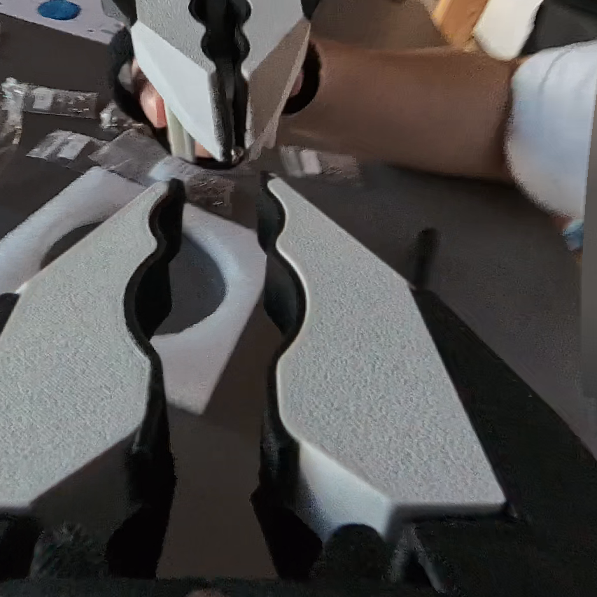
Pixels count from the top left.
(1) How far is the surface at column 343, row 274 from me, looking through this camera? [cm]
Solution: 10.1 centimetres
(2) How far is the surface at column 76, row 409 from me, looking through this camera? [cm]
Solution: 7.4 centimetres
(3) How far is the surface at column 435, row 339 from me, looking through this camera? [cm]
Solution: 9.0 centimetres
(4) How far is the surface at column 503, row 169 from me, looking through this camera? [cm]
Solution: 44.3 centimetres
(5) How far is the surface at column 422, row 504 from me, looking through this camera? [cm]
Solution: 6.9 centimetres
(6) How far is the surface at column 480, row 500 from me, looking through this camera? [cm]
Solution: 7.0 centimetres
